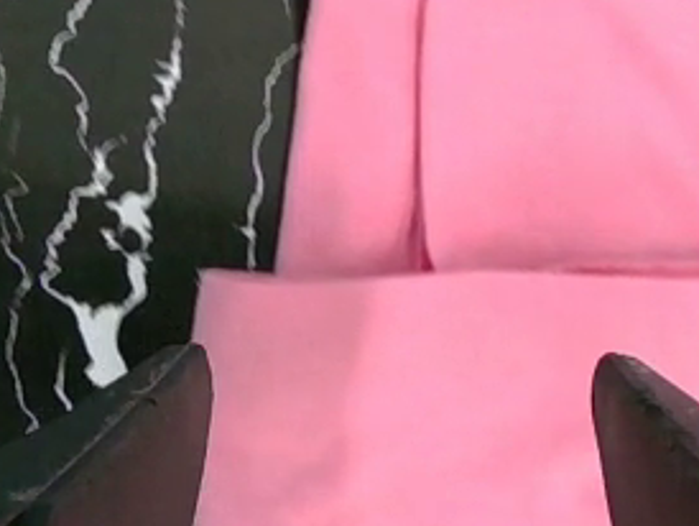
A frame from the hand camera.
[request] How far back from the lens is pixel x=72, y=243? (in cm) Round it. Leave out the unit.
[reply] 24
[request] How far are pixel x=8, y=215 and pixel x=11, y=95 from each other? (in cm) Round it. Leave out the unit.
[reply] 3
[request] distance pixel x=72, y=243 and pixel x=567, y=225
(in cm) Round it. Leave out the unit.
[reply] 13
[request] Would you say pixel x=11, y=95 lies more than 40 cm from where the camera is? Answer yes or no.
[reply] No.
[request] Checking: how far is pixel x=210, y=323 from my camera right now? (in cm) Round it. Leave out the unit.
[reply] 23
